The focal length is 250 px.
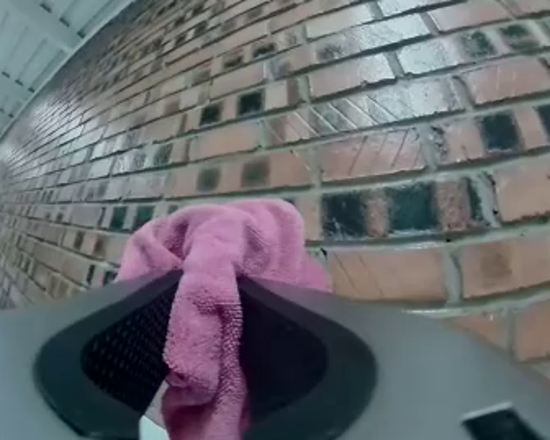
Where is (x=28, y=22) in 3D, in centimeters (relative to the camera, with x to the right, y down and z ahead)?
(-200.8, -156.0, 93.8)

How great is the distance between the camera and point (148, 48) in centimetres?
56.8

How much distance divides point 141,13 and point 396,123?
115.5cm

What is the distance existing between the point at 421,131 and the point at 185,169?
12.91 inches

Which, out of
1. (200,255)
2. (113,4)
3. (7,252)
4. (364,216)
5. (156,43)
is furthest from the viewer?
(113,4)

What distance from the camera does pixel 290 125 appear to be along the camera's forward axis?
31.5cm

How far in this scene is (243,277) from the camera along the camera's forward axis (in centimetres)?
10.9

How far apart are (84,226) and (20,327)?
544 mm

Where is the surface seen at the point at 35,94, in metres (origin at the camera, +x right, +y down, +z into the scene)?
(-2.474, -1.195, 1.557)

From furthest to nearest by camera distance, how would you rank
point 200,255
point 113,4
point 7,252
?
point 113,4 > point 7,252 > point 200,255

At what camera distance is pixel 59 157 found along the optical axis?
0.637m

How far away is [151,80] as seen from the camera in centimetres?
49.6

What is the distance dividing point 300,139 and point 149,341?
0.275 metres

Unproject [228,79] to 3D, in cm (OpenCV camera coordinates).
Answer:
(-7.5, -24.7, 38.2)

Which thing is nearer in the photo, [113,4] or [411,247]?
[411,247]

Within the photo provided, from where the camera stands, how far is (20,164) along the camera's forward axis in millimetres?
923

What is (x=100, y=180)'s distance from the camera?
1.556ft

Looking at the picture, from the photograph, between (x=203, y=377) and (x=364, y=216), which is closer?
(x=203, y=377)

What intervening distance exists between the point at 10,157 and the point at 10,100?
85.83 inches

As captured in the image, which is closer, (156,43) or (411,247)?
(411,247)

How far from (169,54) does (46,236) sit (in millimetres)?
633

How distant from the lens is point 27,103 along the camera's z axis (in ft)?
5.479

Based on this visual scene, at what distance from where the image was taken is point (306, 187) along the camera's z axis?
29.0 cm
